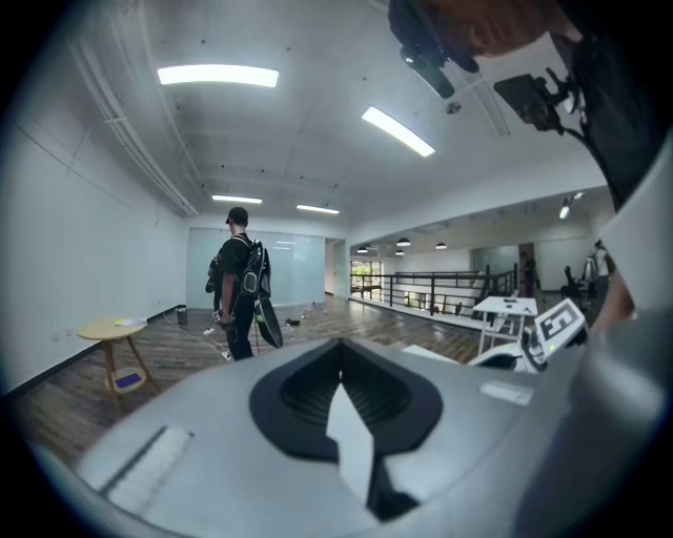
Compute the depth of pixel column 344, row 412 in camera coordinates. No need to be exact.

0.3 m

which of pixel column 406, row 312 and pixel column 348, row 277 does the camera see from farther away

pixel column 348, row 277

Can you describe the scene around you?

I'm in a large room with white walls, a dark wood-look floor and bright ceiling lights. A person in dark clothes and a cap stands on the left near a small round table, and another person leans in close at the upper right. Dark railings and a white table are visible farther back on the right.

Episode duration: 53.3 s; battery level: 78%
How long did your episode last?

53.3 seconds

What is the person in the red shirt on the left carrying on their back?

The person on the left is wearing a black shirt, not a red one, and is carrying a dark backpack.

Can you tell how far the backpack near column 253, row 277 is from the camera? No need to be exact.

1.1 m

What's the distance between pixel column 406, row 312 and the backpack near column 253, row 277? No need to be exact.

3.4 m

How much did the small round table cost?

I can't tell what the table cost just by looking at it.

